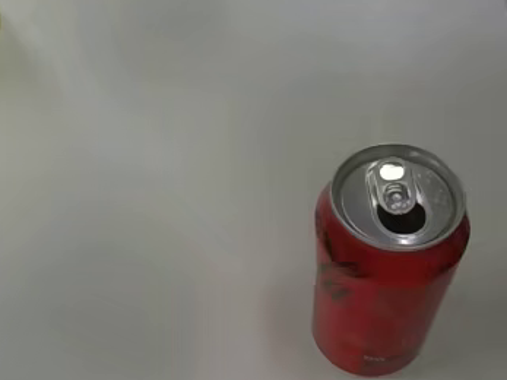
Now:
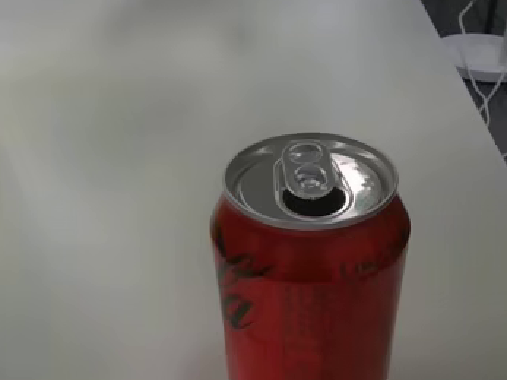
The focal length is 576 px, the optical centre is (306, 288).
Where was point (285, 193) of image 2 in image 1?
[378, 208]
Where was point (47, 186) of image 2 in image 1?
[100, 103]
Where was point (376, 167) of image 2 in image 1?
[447, 180]
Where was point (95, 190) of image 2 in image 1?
[147, 108]
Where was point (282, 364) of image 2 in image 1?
[366, 323]
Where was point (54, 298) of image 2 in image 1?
[139, 228]
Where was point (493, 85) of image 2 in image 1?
out of view
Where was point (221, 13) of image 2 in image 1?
out of view
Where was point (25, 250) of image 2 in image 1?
[99, 178]
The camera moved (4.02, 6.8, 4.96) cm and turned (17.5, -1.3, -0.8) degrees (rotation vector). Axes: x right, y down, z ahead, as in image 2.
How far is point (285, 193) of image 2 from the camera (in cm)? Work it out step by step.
In image 1: (378, 208)
Lens distortion: small
Corrected for the turn = (378, 208) rotated by (-17.5, 1.3, 0.8) degrees = (392, 387)
Parallax in y = 387 - 193 = 194 px
Pixels from centre = 387 - 288 = 99 px
Depth = (focal length * move down - pixels from centre * move ahead) / parallax = (576 * 6.8 - 99 * 4.96) / 194 = (3916.8 - 491.04) / 194 = 3425.76 / 194 = 17.7 cm
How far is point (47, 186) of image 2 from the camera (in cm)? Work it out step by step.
In image 1: (100, 103)
Lens distortion: small
Corrected for the turn = (100, 103) rotated by (-17.5, 1.3, 0.8) degrees = (125, 283)
Parallax in y = 283 - 186 = 97 px
Pixels from centre = 283 - 288 = -5 px
Depth = (focal length * move down - pixels from centre * move ahead) / parallax = (576 * 6.8 - (-5) * 4.96) / 97 = (3916.8 - (-24.8)) / 97 = 3941.6 / 97 = 40.6 cm
